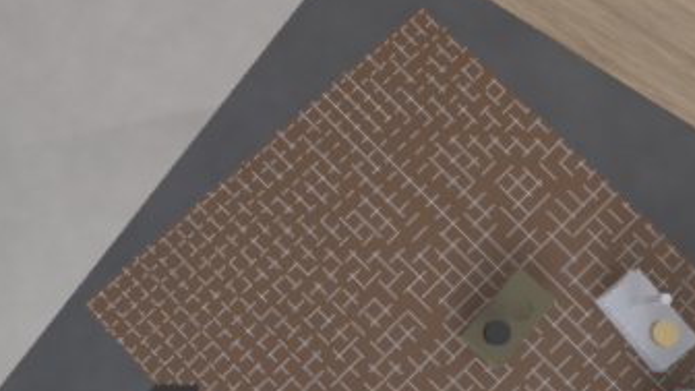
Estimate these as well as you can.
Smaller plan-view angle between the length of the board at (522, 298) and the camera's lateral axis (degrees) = 48
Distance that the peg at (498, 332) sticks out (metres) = 0.014
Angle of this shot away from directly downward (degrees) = 15
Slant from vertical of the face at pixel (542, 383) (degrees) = 90
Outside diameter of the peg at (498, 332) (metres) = 0.020
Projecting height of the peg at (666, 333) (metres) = 0.009
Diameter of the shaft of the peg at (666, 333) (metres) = 0.021
